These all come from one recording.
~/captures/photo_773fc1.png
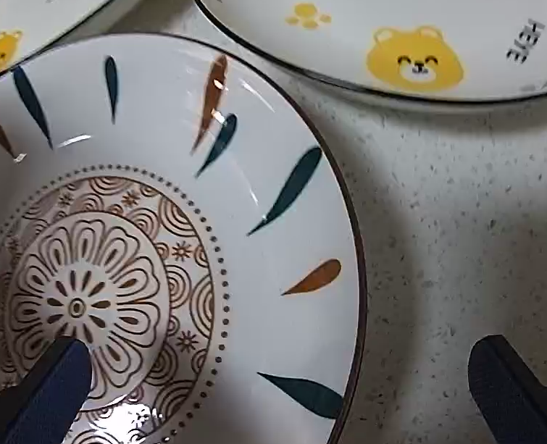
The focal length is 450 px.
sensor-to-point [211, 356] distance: 0.134 m
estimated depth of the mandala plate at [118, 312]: 0.146 m
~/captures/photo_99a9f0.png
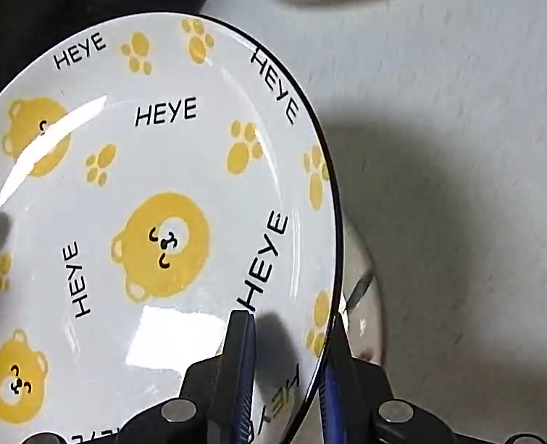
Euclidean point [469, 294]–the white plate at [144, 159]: 0.155 m
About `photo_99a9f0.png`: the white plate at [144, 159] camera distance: 0.188 m
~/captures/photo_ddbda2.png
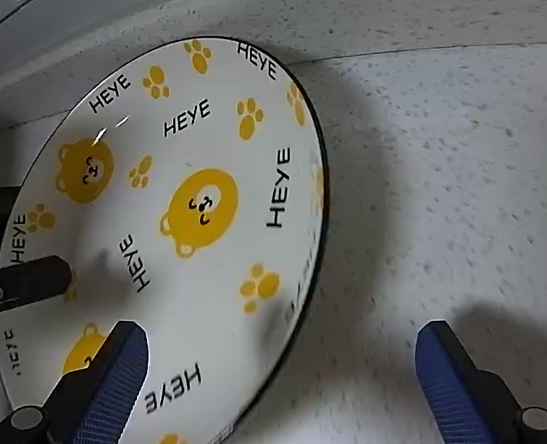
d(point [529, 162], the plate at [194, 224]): 0.128 m
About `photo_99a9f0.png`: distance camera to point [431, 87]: 0.231 m
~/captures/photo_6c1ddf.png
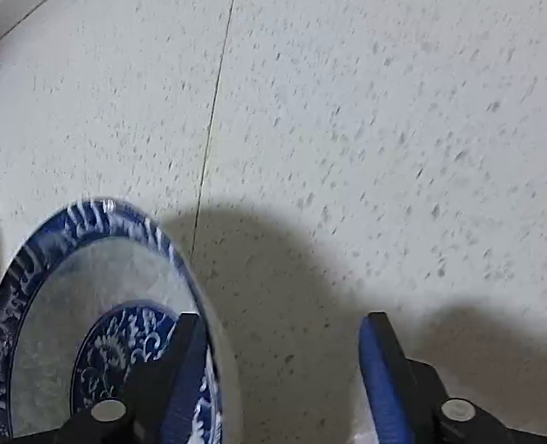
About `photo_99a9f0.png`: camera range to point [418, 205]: 0.210 m
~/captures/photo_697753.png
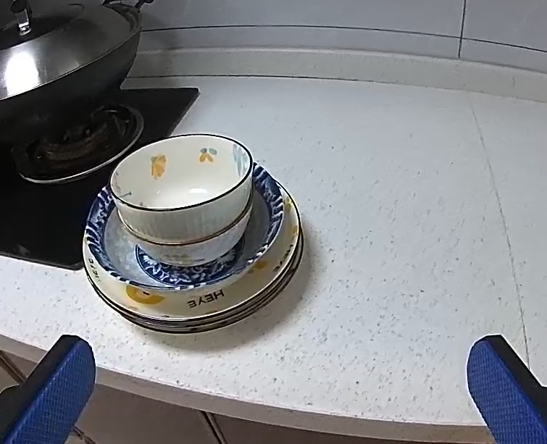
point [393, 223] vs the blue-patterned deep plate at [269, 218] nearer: The blue-patterned deep plate at [269, 218]
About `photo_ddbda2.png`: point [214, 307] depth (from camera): 0.160 m
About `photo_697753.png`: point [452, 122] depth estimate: 0.577 m
